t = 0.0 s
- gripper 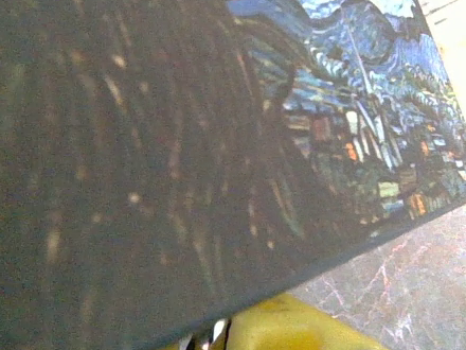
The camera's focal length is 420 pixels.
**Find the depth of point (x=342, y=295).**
Close to 0.195 metres.

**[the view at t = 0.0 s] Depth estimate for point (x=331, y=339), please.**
The depth is 0.070 metres.

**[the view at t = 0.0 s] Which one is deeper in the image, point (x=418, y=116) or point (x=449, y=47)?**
My answer is point (x=449, y=47).

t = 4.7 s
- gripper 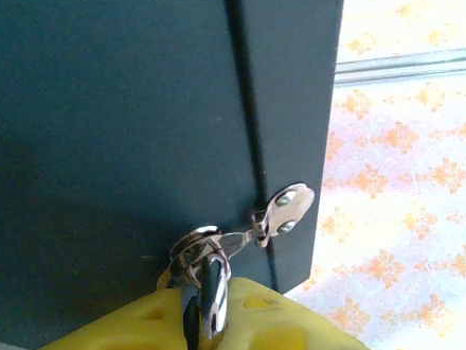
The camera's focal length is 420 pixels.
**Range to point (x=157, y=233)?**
0.090 metres from the camera.

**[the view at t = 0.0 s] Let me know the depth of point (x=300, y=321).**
0.075 metres, roughly.

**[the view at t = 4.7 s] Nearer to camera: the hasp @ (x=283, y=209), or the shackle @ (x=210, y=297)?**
The shackle is nearer.

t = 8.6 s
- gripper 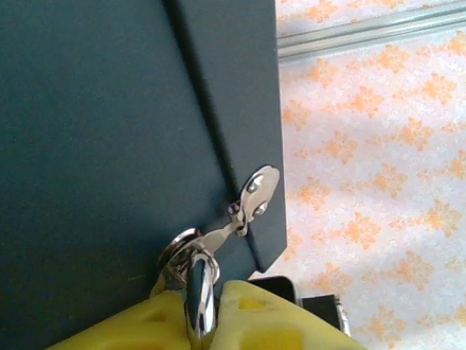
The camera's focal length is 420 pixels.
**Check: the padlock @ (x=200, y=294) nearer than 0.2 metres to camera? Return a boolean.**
true

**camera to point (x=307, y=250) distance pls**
It's roughly 0.678 metres from the lens.

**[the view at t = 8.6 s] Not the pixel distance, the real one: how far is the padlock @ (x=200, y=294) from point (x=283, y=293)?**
0.146 metres or so.

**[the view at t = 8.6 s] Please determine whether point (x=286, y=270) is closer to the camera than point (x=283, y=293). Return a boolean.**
false

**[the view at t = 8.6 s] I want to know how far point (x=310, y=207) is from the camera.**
Roughly 0.696 metres.

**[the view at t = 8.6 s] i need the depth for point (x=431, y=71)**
It's roughly 0.733 metres from the lens.

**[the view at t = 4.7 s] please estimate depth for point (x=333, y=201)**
That's 0.711 metres.

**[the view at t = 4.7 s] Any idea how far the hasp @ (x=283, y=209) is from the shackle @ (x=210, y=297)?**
Somewhere around 0.045 metres.

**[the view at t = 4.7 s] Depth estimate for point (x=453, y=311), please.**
The depth is 0.644 metres.

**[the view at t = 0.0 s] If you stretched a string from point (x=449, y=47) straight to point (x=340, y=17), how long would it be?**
Approximately 0.649 metres.

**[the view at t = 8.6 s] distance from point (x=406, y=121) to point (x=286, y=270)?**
roughly 0.319 metres

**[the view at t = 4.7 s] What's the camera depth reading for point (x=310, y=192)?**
It's about 0.120 metres away.

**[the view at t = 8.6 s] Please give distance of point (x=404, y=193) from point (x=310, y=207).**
Close to 0.150 metres.

